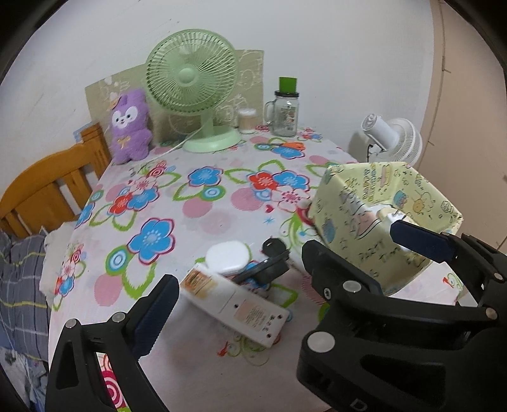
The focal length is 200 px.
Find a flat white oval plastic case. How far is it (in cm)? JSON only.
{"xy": [228, 257], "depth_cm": 22.9}
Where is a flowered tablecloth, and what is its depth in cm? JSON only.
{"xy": [196, 203], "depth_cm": 32.7}
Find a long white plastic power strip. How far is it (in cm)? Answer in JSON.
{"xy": [234, 307], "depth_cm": 18.2}
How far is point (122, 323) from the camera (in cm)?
6.1
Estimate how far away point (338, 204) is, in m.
0.21
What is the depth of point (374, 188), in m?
0.27
